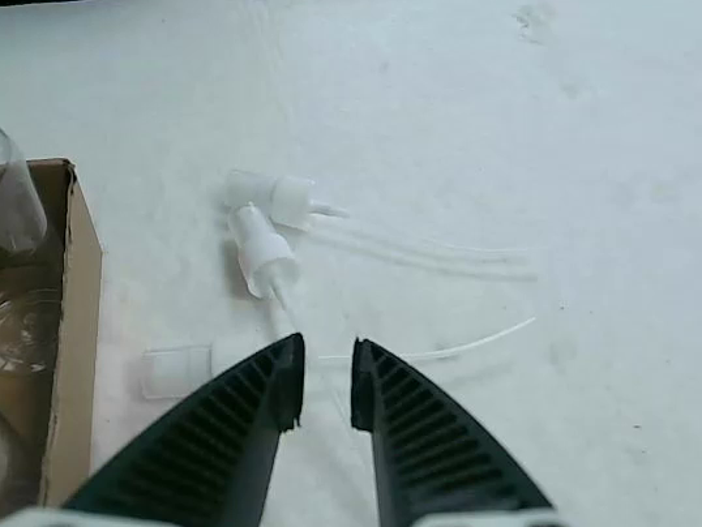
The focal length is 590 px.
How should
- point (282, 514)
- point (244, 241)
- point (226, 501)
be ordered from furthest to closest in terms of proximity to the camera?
point (244, 241) → point (282, 514) → point (226, 501)

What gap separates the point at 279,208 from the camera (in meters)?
0.263

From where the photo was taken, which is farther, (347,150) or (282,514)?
(347,150)

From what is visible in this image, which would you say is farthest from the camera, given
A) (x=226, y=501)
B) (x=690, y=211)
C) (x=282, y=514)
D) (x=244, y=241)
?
(x=690, y=211)

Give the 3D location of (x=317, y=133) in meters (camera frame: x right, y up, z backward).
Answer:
(-0.018, 0.070, -0.319)

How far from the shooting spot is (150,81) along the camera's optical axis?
337 millimetres

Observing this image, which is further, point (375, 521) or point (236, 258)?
point (236, 258)

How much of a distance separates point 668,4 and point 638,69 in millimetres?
110

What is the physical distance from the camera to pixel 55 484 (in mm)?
152

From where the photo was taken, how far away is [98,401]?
0.691 feet

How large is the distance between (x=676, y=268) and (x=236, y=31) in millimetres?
287

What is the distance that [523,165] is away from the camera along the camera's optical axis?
31.6 cm

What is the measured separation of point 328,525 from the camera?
0.626ft

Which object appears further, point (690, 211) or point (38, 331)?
point (690, 211)

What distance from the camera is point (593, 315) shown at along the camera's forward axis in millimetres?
256

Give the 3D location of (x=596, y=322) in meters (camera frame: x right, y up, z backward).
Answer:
(0.105, -0.025, -0.254)

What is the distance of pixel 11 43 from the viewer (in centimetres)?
35.0

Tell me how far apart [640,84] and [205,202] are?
0.283 m

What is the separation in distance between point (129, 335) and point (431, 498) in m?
0.173

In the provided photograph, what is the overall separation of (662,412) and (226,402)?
188mm

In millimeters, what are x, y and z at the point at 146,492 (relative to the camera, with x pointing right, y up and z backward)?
(-30, -33, -85)

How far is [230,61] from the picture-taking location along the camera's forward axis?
1.165 feet

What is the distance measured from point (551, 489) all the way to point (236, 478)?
0.495 ft
